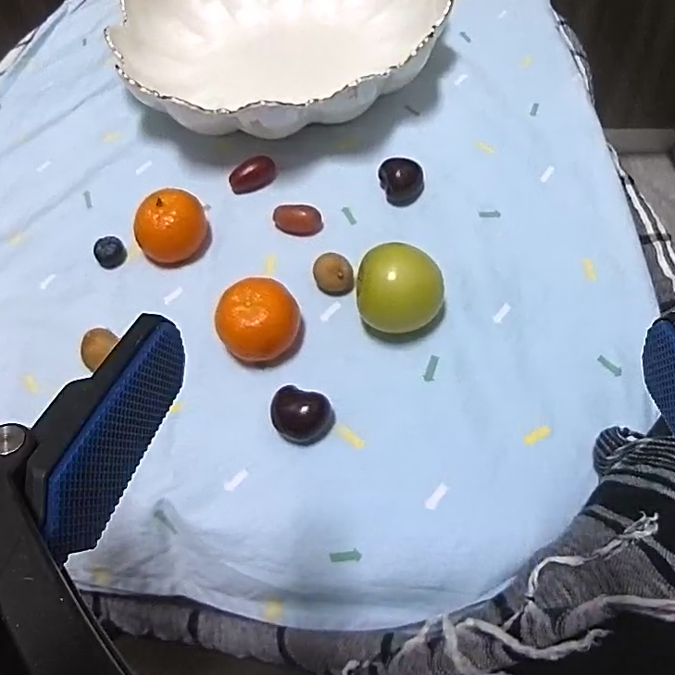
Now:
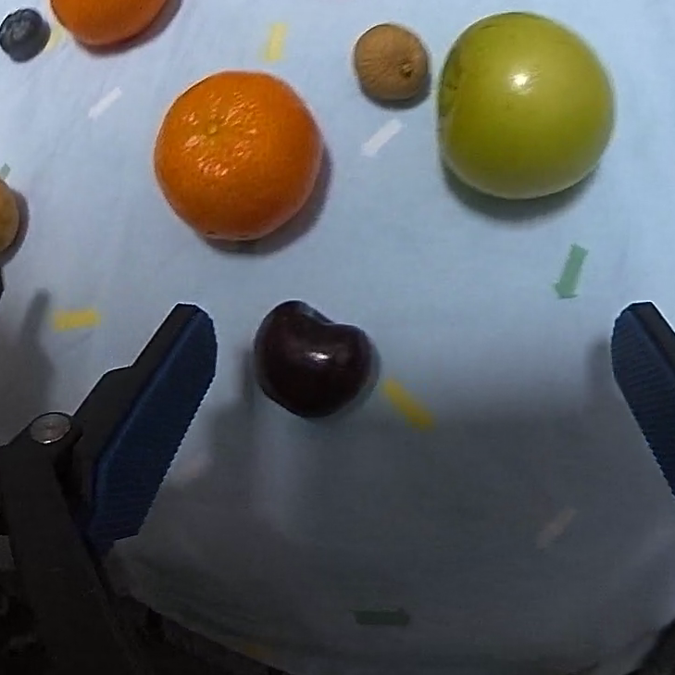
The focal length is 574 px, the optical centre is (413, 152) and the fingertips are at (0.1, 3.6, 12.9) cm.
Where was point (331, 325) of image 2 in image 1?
[308, 393]
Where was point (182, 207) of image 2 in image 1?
[231, 343]
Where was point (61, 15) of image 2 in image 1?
[143, 244]
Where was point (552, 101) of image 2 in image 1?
[406, 283]
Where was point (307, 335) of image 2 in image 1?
[297, 399]
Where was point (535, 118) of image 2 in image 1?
[399, 292]
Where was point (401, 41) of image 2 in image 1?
[337, 261]
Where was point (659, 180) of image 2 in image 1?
[480, 319]
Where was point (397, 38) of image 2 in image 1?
[335, 259]
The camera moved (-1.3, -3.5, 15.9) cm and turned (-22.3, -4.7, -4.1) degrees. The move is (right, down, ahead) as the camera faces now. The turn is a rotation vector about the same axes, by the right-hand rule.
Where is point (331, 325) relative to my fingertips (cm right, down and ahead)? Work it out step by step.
Same point in image 1: (308, 393)
Lens distortion: too large to triangulate
Estimated depth ≈ 13.3 cm
Right of the camera ≈ -2.0 cm
Down from the camera ≈ 4.2 cm
From the fingertips = (right, down, depth) − fingertips = (-2.0, 4.2, 13.3) − (0.1, 3.6, 12.9) = (-2.1, 0.6, 0.4) cm
Would the fingertips close on that exact spot? maybe
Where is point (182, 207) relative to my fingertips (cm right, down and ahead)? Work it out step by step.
Same point in image 1: (231, 343)
Lens distortion: too large to triangulate
Estimated depth ≈ 14.0 cm
Right of the camera ≈ -6.0 cm
Down from the camera ≈ 1.4 cm
From the fingertips = (right, down, depth) − fingertips = (-6.0, 1.4, 14.0) − (0.1, 3.6, 12.9) = (-6.1, -2.2, 1.1) cm
Would the fingertips close on that exact spot? no
